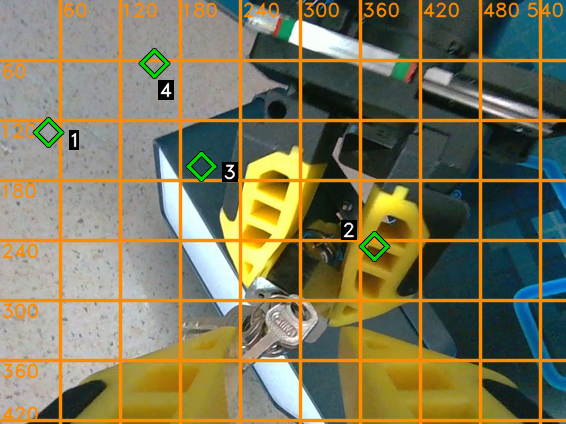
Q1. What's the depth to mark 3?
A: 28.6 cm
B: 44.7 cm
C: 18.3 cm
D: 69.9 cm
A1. C: 18.3 cm

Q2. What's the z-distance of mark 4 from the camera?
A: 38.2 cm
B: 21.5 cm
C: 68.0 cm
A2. A: 38.2 cm

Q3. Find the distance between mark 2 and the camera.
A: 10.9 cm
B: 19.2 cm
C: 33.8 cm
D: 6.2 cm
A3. A: 10.9 cm

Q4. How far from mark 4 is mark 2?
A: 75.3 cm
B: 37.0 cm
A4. B: 37.0 cm

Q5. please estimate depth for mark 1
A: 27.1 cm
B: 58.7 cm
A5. A: 27.1 cm

